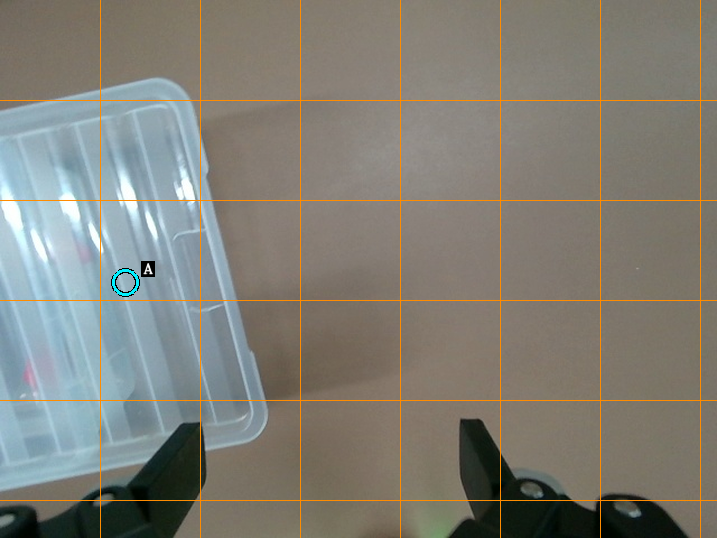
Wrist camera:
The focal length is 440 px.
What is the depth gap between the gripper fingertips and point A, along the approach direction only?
approximately 31.3 cm
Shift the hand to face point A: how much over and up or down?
left 24.4 cm, then up 1.2 cm
